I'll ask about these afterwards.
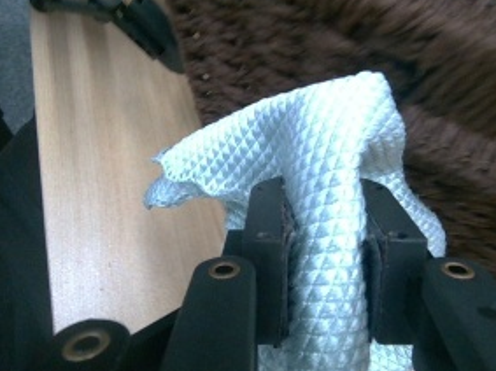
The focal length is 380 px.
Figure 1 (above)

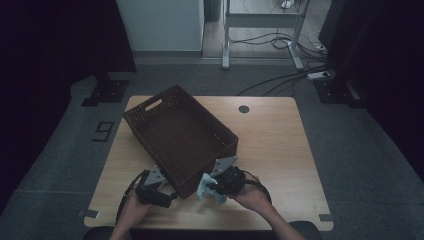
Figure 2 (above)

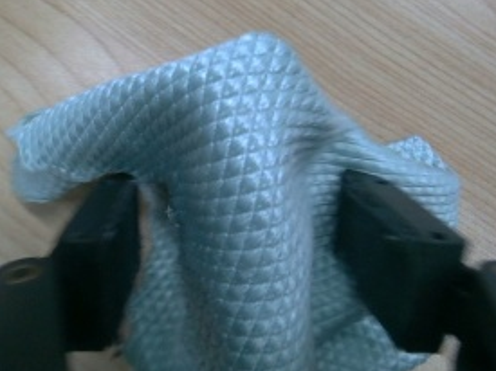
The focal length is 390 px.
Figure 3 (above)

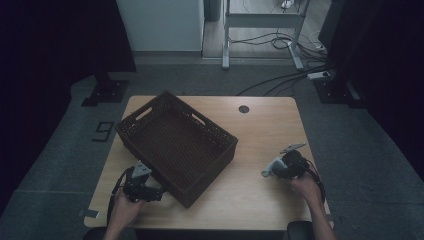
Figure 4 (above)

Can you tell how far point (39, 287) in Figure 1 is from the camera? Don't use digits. Twenty-seven centimetres.
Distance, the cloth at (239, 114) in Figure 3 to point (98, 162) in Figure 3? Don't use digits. Four centimetres.
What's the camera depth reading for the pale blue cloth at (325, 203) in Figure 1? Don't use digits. Eight centimetres.
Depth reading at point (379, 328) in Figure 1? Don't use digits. Seven centimetres.
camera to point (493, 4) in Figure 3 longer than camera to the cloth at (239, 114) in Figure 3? Yep.
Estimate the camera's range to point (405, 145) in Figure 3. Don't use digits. Thirteen centimetres.
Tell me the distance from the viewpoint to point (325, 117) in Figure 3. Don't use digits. Nine centimetres.
